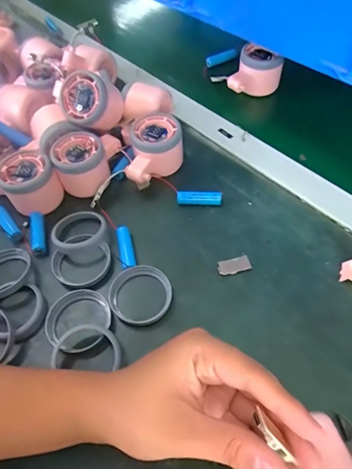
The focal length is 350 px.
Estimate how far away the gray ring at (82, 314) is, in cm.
32.0
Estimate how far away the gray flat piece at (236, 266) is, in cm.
34.7
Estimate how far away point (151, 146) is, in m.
0.383
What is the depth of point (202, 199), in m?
0.385
